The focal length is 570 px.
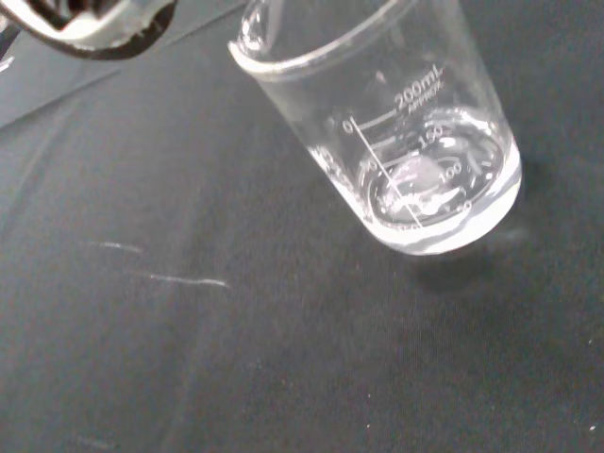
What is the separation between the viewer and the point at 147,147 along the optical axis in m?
0.398

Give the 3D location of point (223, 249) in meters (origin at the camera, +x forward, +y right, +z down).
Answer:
(0.289, -0.041, 0.011)

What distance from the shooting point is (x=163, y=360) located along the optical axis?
0.867 ft

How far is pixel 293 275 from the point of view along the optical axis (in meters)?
0.252

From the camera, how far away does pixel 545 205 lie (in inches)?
8.16

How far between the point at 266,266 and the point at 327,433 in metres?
0.088

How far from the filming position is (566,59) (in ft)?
0.797

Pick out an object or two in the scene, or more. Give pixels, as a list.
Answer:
- graduated beaker (397,142)

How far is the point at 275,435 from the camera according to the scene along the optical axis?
21.0 centimetres

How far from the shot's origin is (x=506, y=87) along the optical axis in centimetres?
25.1

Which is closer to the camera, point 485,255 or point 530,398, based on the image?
point 530,398

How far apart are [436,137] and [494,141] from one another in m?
0.027

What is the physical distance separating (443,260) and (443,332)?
0.030 meters

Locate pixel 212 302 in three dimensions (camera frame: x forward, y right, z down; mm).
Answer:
(270, -43, 35)

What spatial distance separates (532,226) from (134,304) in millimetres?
198

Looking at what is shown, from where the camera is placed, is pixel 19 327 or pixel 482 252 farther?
pixel 19 327

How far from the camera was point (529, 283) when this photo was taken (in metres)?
0.192

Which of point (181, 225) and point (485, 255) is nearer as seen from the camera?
point (485, 255)
